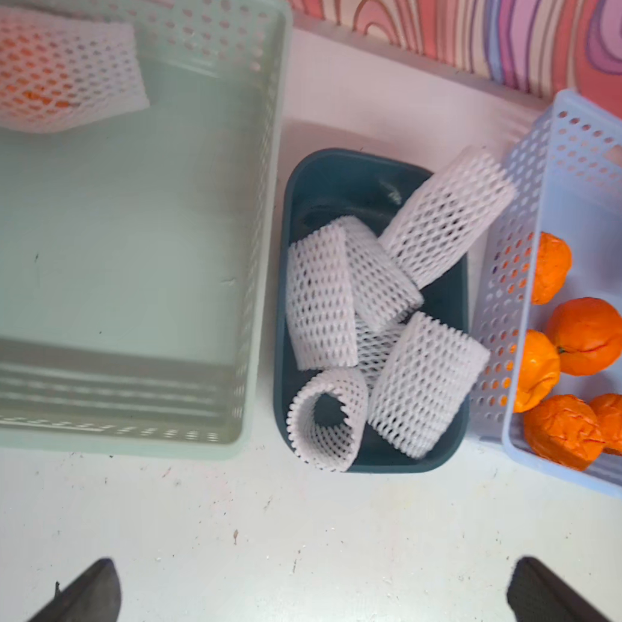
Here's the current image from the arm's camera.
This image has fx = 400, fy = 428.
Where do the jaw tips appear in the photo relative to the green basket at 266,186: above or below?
below
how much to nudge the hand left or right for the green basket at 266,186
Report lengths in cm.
left by 3.5
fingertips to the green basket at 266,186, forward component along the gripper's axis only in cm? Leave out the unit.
25.5
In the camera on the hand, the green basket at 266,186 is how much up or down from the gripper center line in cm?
up by 5.7
